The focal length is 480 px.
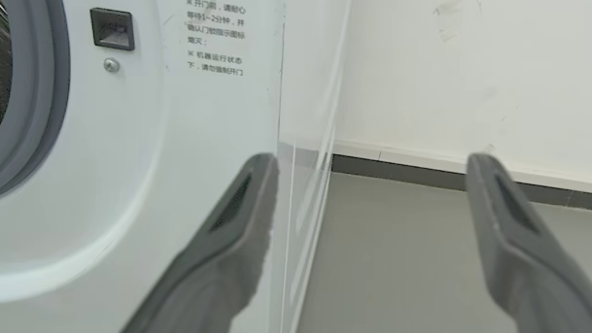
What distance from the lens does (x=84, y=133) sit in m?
0.334

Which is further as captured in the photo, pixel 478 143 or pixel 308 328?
pixel 478 143

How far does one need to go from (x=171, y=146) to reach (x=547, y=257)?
0.827ft

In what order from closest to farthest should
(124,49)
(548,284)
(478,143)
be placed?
1. (548,284)
2. (124,49)
3. (478,143)

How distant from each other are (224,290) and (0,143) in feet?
1.062

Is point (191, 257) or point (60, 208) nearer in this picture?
point (191, 257)

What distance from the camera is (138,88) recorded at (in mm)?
303

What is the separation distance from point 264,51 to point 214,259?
7.23 inches

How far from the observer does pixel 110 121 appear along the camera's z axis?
32.4cm

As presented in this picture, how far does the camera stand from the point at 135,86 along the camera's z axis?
11.92 inches

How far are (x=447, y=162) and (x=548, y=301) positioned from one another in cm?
92.2

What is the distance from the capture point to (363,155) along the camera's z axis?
0.994m

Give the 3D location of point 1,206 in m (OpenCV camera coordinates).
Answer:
(-0.219, 0.029, 0.391)

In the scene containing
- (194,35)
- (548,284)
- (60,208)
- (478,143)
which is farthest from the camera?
(478,143)

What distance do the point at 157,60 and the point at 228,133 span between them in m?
0.058

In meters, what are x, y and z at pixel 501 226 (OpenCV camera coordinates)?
(0.038, 0.011, 0.085)

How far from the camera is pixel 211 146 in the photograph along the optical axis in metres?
0.292

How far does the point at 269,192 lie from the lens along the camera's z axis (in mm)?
106

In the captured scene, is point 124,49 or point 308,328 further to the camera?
point 308,328

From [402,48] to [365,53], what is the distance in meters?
0.072

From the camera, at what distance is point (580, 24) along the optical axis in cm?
75.5

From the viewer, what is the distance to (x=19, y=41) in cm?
30.1

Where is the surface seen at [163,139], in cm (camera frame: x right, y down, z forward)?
(-7.7, -1.7, 29.7)
